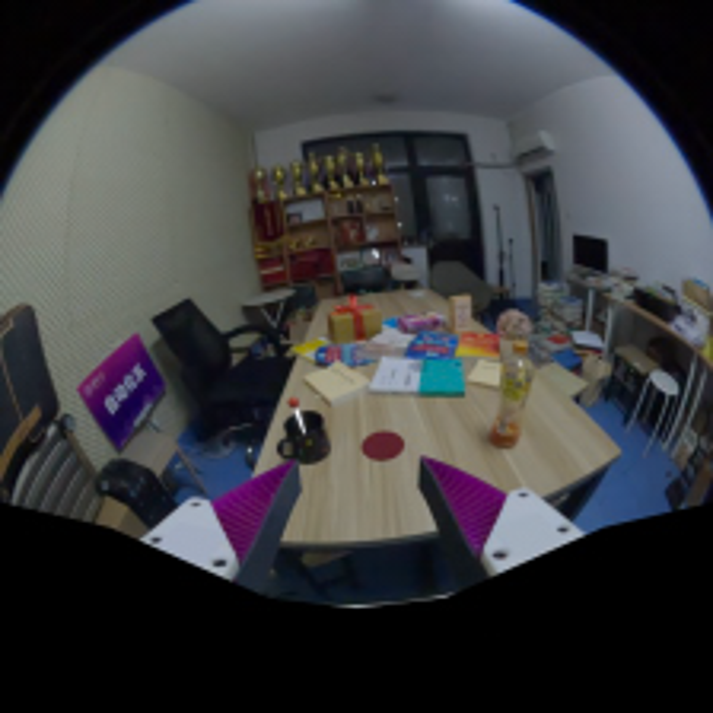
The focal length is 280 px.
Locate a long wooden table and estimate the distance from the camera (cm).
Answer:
(415, 431), 60.9 cm

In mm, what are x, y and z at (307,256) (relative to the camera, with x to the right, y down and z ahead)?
(-619, -1234, 3279)

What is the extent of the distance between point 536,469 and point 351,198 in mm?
3384

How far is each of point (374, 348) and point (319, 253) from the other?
261.4 centimetres

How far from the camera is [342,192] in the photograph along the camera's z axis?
9.797 ft

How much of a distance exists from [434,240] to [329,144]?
6.388 ft

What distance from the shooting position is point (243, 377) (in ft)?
5.18

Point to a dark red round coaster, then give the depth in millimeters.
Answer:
[383,447], 574 millimeters

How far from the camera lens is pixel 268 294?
3.03 meters

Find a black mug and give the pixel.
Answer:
[307, 434]

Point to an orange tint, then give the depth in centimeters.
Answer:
[510, 386], 44.9 centimeters

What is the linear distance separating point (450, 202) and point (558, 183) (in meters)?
1.58

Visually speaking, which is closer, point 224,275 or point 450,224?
point 224,275

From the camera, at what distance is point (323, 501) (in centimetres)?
45.5

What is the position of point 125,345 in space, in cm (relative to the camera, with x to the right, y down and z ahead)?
(-128.4, -5.6, 113.5)

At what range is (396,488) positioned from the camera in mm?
465

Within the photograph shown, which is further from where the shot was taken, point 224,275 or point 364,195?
point 364,195

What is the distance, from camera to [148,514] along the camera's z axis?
0.69 m

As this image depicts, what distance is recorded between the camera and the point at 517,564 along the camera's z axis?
0.06 metres

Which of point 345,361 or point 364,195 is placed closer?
point 345,361

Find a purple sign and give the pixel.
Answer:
[125,386]

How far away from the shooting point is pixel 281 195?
9.656 feet
